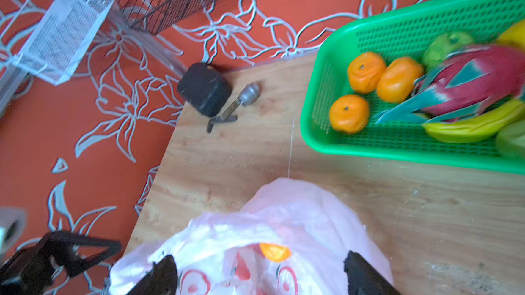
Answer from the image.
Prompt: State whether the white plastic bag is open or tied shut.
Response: Open

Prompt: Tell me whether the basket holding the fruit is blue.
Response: No, it isn't blue.

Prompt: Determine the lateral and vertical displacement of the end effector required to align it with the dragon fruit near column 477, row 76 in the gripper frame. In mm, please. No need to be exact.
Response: 281 millimeters right / 51 millimeters up

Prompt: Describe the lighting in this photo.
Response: The scene is brightly lit, with the white plastic bag looking washed out in places.

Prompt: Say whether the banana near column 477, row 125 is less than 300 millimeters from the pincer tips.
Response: nope

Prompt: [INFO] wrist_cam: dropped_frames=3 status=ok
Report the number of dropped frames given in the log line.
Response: The log line reports 3 dropped frames.

